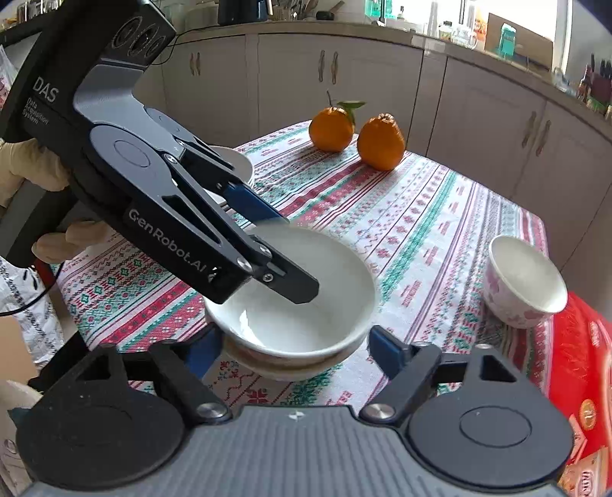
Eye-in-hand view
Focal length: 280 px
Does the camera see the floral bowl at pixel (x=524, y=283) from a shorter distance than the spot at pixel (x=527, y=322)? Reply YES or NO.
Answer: NO
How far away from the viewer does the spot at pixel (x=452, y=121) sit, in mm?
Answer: 821 mm
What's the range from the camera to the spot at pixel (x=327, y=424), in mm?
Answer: 51 mm
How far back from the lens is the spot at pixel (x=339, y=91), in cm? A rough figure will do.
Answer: 100 cm
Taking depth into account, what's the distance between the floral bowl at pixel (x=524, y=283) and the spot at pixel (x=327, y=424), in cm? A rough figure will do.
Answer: 32 cm
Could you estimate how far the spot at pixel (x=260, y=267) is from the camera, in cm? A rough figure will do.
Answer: 12 cm
